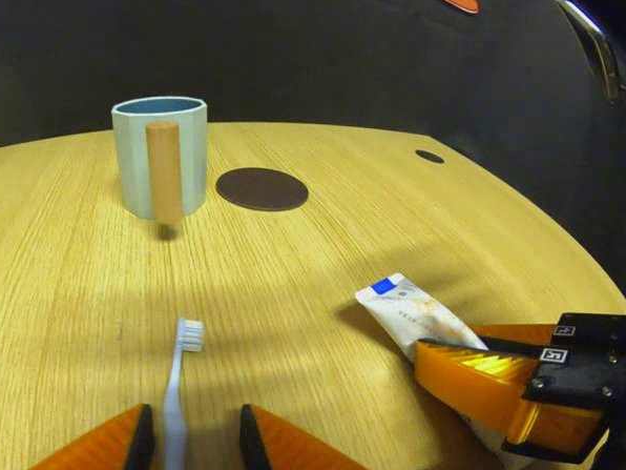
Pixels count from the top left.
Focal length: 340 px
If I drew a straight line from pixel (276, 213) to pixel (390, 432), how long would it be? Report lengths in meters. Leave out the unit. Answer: 0.225
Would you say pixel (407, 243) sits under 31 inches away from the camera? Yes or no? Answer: yes
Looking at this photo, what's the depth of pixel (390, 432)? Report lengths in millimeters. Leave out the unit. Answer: 155
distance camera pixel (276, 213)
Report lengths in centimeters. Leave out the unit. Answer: 30.9
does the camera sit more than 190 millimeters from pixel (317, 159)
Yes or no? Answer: yes
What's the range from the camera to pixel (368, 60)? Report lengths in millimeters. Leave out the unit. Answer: 510
